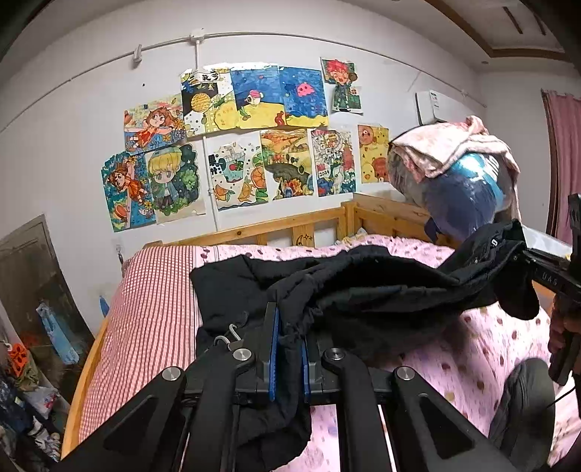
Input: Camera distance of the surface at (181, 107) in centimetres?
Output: Approximately 88.6 centimetres
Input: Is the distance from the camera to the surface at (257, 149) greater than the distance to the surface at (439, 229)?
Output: Yes
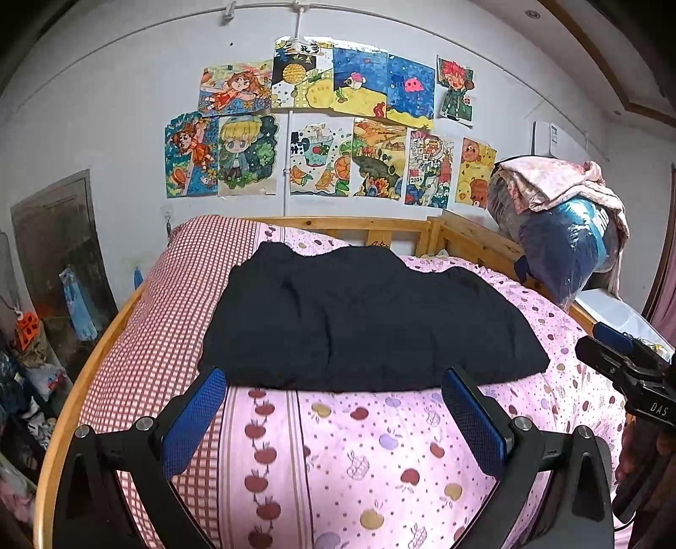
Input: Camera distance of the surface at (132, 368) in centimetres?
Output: Approximately 25.5 centimetres
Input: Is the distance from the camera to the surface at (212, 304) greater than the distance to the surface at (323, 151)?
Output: No
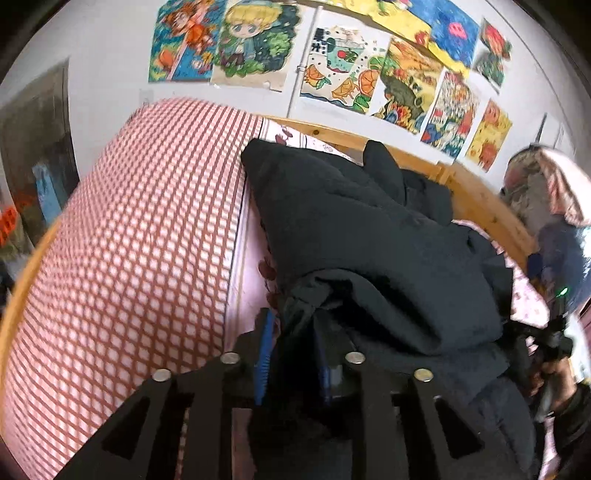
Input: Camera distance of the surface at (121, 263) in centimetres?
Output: Approximately 13.2 centimetres
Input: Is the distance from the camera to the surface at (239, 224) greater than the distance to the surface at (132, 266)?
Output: Yes
